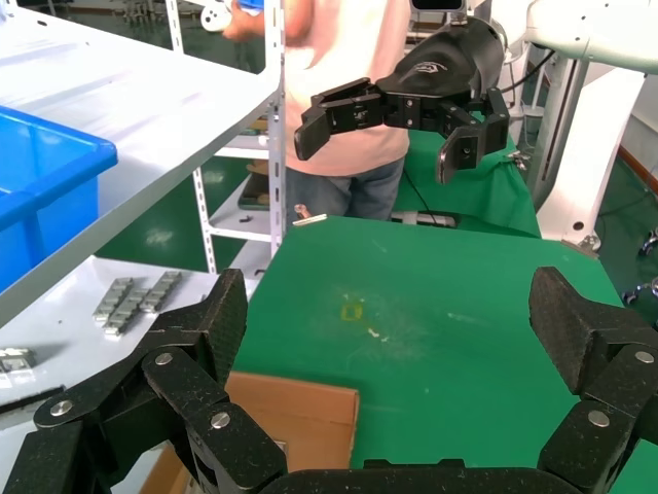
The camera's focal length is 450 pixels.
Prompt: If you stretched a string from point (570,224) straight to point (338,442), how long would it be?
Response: 1916 millimetres

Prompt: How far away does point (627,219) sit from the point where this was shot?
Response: 2848 millimetres

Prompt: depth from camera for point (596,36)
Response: 519 millimetres

